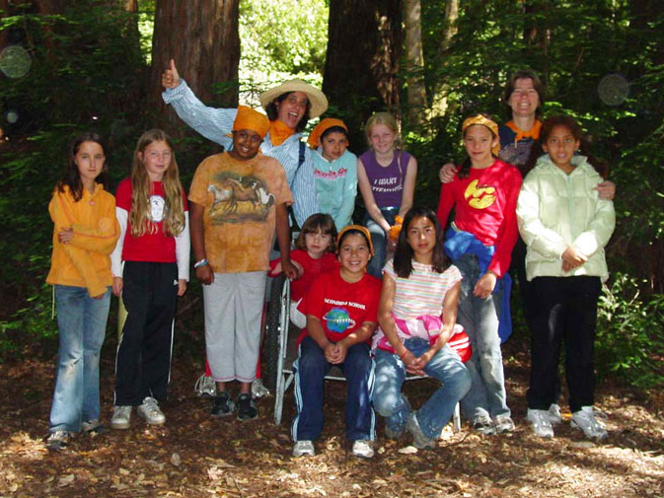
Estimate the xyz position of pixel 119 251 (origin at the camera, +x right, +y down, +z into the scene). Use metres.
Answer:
(-1.39, 0.02, 5.26)

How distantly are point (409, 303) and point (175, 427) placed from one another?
181 centimetres

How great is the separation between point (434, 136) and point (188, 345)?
2.92 meters

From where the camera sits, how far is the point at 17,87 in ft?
25.4

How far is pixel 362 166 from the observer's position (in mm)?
5972

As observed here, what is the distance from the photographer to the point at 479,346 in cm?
544

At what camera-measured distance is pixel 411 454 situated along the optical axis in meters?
5.06

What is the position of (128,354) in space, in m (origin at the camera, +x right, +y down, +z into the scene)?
(-1.35, 0.70, 5.35)

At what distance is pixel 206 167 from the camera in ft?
18.1

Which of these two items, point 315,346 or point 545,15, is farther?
point 545,15

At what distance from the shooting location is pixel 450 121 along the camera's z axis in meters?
7.41

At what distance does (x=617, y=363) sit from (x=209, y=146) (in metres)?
3.89

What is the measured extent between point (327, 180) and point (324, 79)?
9.56 ft

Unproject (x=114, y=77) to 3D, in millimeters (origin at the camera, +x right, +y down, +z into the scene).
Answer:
(-2098, -1659, 7768)

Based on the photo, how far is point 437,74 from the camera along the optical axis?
704 cm

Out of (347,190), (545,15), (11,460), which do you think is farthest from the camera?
(545,15)

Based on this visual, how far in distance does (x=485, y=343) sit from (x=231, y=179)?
2.05 metres

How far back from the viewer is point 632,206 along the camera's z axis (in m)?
6.69

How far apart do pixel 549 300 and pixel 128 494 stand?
294 cm

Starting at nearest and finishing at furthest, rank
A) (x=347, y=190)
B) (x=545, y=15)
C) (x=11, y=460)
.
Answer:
(x=11, y=460), (x=347, y=190), (x=545, y=15)

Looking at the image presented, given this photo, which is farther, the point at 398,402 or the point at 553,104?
the point at 553,104

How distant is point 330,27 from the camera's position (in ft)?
28.2

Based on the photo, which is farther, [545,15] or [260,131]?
[545,15]
